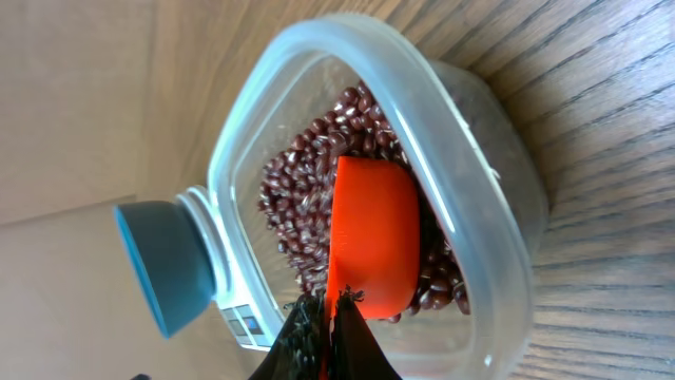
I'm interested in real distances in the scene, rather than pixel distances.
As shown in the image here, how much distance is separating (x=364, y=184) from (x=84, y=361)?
3.967ft

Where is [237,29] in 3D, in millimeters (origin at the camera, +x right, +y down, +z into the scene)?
(-76, -126, 269)

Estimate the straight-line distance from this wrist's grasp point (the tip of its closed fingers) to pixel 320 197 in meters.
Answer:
0.070

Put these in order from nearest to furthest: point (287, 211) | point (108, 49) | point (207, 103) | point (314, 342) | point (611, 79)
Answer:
point (314, 342) < point (611, 79) < point (287, 211) < point (207, 103) < point (108, 49)

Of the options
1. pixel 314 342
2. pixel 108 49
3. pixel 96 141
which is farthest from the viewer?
pixel 96 141

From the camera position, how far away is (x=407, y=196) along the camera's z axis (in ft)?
0.384

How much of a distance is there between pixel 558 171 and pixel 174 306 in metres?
0.354

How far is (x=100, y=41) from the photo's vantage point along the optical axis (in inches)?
17.22

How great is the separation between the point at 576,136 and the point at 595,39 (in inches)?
1.16

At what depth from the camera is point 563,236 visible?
12.4 cm

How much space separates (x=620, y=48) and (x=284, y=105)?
0.349 ft

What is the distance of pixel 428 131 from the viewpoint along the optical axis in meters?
0.071

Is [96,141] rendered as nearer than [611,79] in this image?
No

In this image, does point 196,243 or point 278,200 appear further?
point 196,243

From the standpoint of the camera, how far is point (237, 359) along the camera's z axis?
1.934ft

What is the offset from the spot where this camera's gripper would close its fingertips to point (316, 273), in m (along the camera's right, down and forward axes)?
(-0.009, 0.010, 0.083)

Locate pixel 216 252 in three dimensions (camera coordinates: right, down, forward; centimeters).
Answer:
(-12.9, 7.0, 37.4)

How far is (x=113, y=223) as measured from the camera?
1.056 meters

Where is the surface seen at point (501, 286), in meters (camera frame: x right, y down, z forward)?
(0.036, 0.021, 0.074)

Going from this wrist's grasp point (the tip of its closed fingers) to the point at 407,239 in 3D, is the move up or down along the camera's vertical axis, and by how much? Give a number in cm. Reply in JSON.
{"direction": "up", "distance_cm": 1.8}

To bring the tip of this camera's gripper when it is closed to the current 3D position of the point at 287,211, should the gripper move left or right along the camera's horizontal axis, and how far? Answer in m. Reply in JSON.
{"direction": "left", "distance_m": 0.025}

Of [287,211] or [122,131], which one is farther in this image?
[122,131]

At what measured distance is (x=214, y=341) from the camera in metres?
0.708

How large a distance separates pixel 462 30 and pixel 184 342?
1.227 m

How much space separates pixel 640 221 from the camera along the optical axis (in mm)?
105

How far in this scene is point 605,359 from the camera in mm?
124

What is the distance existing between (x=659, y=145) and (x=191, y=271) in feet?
1.216
